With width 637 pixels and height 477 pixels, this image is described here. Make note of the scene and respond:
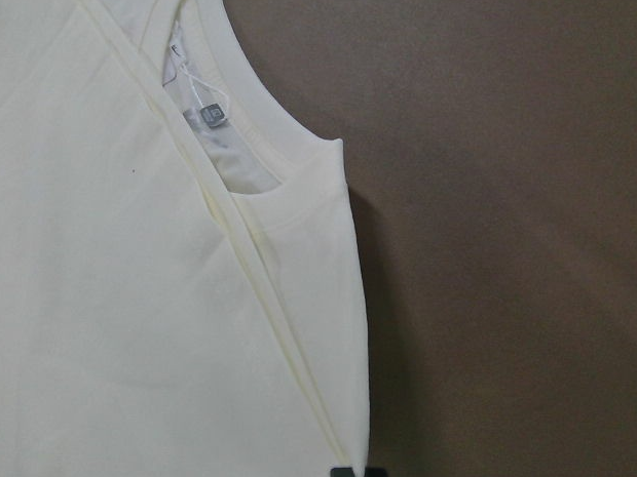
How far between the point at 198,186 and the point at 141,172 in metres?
0.04

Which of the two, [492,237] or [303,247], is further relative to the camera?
[303,247]

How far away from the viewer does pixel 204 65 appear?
0.920ft

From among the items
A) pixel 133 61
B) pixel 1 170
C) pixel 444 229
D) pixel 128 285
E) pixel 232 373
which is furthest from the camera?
pixel 1 170

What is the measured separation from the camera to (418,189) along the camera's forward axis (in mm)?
227

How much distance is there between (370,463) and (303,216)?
4.74 inches

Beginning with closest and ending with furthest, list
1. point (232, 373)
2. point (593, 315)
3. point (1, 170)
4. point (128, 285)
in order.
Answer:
point (593, 315) < point (232, 373) < point (128, 285) < point (1, 170)

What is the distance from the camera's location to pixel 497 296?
0.21m

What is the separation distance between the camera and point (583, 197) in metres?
0.20

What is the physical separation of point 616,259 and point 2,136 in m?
0.38

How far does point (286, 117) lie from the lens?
10.12 inches

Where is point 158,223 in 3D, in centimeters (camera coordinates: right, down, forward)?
(-9.3, -0.9, 27.6)

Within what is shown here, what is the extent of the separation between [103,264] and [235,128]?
0.12m

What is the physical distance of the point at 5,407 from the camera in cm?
30.0

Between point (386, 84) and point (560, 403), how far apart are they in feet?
0.55

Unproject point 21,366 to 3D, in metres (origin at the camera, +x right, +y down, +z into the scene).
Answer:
(-0.188, 0.081, 0.300)

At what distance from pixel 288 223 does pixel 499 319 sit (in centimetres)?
11.0

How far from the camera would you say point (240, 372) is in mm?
239

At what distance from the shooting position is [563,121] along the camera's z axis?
209mm

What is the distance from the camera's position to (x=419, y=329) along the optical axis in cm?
21.8

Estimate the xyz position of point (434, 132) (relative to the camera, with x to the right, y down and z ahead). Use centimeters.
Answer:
(5.6, -5.1, 22.9)

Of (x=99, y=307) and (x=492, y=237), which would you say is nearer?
(x=492, y=237)

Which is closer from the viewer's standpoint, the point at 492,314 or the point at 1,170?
the point at 492,314
